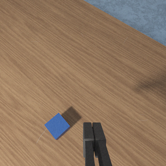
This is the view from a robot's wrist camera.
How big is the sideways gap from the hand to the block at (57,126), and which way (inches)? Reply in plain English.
Compared with the fingertips, the block at (57,126) sits off to the side by 2.0 inches to the left.
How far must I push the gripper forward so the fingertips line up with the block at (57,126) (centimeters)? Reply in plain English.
Along the tool axis, the block at (57,126) sits beyond the tool tip by 9.6 centimeters.
